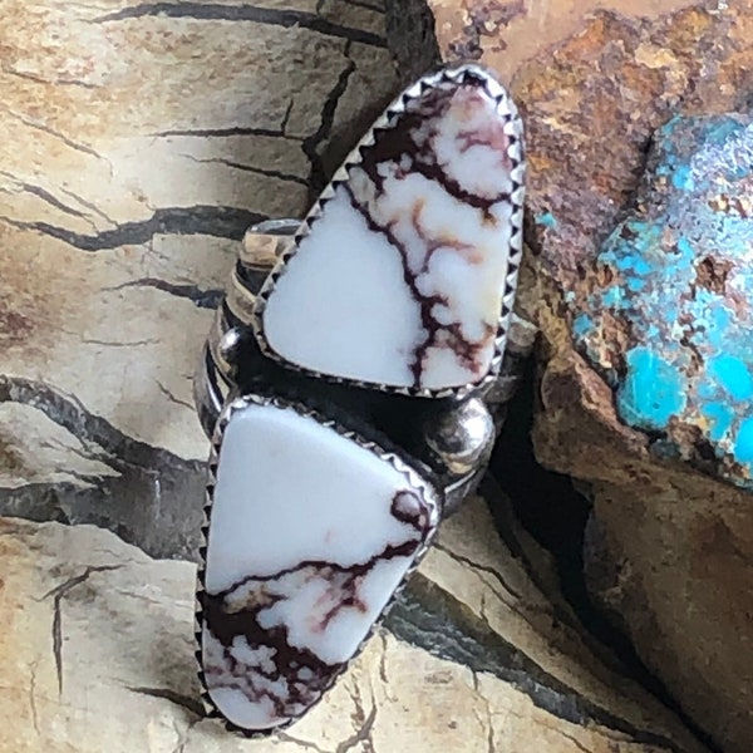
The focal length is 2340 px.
- depth reading for pixel (101, 298): 17.0 centimeters
- the silver ring seen at (355, 392) to the lower white stone seen at (298, 560) dist: 1.2 centimeters
- the upper white stone seen at (407, 252) depth estimate: 14.8 centimeters
- the lower white stone seen at (298, 560) distance from lens: 15.4 centimeters
- the serrated silver bezel seen at (344, 177) distance to camera: 14.8 centimeters
- distance from camera to the silver ring seen at (355, 392): 15.3 centimeters
